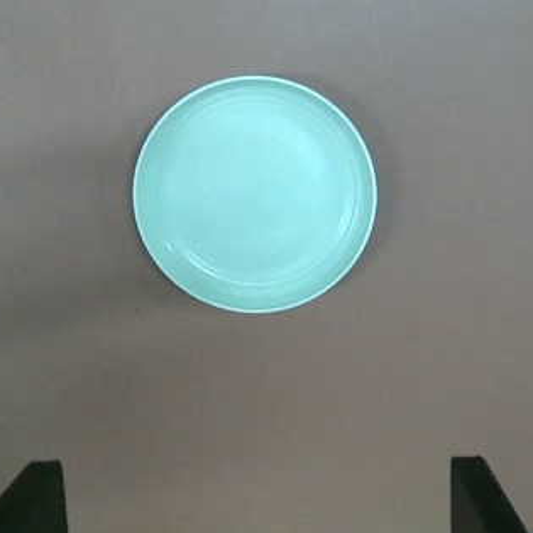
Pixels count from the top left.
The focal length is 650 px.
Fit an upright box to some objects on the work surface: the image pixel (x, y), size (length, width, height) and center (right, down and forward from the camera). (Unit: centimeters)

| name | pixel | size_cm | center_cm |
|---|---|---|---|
| turquoise plate | [252, 193] | [19.2, 19.1, 1.9] | [-0.9, -5.8, 54.3] |

